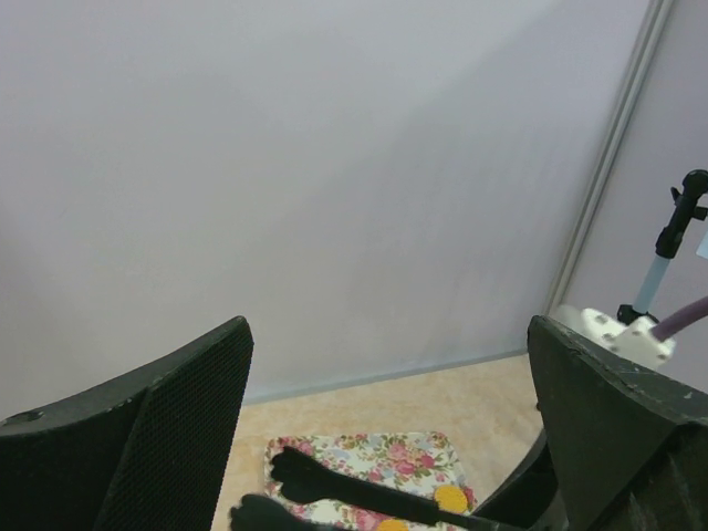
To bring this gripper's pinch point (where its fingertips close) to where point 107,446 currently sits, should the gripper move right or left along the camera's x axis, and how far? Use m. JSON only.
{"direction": "left", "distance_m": 0.049}

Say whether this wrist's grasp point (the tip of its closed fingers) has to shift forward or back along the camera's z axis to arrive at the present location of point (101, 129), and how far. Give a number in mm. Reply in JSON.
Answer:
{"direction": "forward", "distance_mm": 431}

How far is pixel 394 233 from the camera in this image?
817 millimetres

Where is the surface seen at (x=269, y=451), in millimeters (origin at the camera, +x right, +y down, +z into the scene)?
(-125, 277, 720)

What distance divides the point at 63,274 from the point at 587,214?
930 mm

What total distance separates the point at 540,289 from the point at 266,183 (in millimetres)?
674

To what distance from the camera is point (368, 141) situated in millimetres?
722

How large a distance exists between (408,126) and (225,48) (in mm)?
287

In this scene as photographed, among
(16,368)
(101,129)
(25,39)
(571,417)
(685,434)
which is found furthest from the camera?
(16,368)

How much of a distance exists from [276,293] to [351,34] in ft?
1.305

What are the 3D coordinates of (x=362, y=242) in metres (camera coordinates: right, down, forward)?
(0.015, -0.038, 0.799)

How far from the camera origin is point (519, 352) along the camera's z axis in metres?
1.101

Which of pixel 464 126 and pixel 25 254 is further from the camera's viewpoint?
pixel 464 126

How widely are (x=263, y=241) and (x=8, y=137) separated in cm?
32.0

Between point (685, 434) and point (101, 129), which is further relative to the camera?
point (101, 129)

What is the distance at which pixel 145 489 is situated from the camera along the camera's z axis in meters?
0.087

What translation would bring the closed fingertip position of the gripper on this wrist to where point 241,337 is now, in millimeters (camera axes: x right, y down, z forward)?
(-43, 1, -8)

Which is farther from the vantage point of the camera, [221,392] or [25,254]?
[25,254]

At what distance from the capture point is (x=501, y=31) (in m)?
0.727

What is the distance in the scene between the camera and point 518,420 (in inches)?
33.91

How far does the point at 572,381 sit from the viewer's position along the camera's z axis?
10.9 centimetres

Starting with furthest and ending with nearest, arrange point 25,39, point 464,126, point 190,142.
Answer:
point 464,126
point 190,142
point 25,39

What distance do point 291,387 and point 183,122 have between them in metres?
0.484

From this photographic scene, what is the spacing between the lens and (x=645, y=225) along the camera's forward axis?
0.863 m

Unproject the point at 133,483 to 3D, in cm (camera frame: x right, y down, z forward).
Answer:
(-3.7, 3.7, 8.3)

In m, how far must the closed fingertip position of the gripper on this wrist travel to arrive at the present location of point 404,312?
0.768

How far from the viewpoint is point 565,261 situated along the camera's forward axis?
1021 mm
